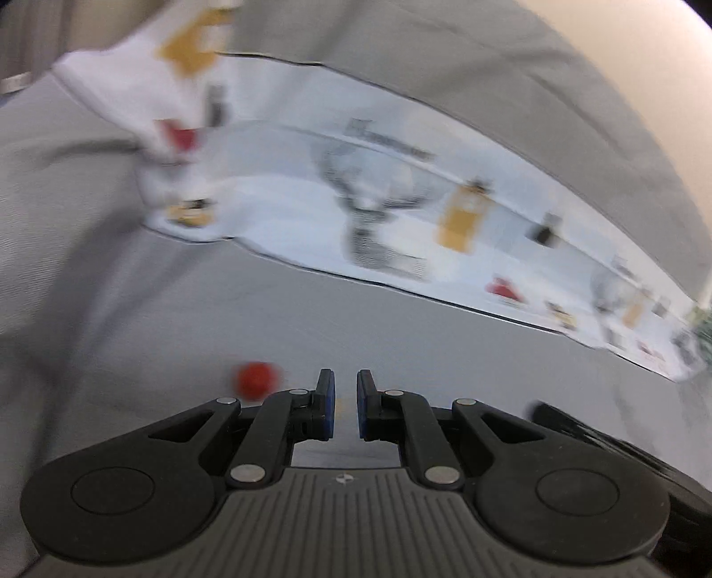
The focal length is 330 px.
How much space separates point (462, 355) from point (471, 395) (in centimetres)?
5.3

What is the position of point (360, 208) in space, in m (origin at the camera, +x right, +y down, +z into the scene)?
(0.017, -0.131, 0.472)

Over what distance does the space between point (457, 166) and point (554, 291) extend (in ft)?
1.079

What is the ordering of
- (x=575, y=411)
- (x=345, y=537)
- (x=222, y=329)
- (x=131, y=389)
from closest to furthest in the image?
1. (x=345, y=537)
2. (x=131, y=389)
3. (x=222, y=329)
4. (x=575, y=411)

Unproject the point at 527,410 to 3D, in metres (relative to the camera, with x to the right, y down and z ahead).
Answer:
(0.226, 0.141, 0.357)

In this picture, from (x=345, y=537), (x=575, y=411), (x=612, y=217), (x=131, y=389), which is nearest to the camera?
(x=345, y=537)

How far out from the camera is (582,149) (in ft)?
1.384

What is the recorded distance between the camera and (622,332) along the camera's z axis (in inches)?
24.88

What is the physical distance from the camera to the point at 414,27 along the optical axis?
12.54 inches

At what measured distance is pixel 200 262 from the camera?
0.311m

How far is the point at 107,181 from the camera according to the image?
0.631 feet

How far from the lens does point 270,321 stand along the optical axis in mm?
307

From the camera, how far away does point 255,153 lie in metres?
0.406

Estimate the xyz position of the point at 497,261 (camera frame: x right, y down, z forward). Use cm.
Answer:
(26.0, -6.4, 53.5)

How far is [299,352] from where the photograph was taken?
0.300 meters

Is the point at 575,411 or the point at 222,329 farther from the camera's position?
the point at 575,411

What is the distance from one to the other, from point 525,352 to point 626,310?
20.13 inches

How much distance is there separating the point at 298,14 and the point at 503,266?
1.669 feet

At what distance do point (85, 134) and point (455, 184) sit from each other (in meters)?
0.470

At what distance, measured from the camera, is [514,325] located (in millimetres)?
455

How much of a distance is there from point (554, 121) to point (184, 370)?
59.5cm

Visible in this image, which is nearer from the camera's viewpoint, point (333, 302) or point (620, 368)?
point (333, 302)

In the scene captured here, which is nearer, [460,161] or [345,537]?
[345,537]
